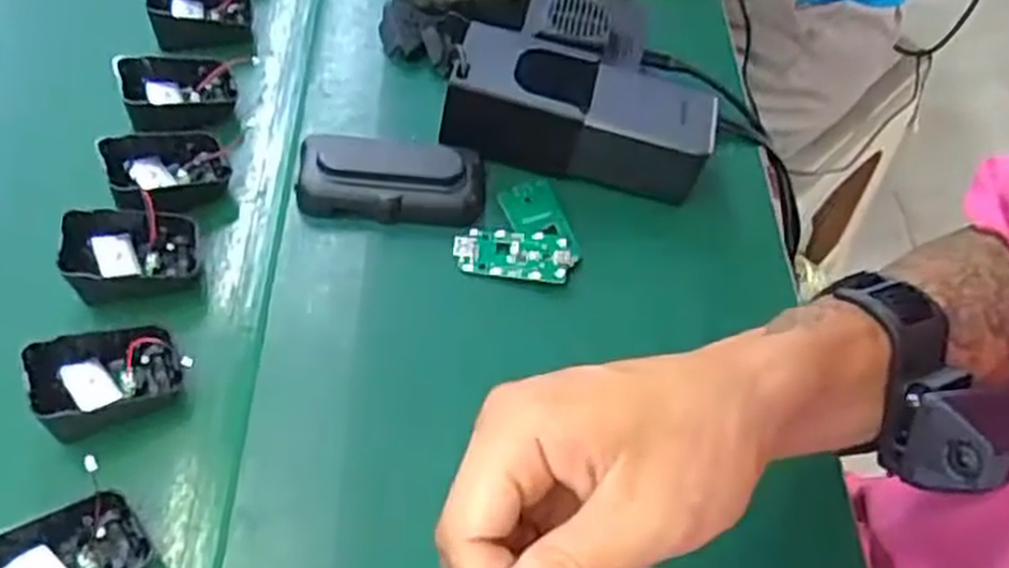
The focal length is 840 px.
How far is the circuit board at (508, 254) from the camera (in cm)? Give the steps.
Edge pixels: (452, 248), (577, 262)
Actual size ≈ 7.1 cm
Size in the image = √((577 - 452)² + (262 - 248)²) = 126 px
Depth = focal length · actual size / size in the image = 840 · 7.1 / 126 = 47.3 cm
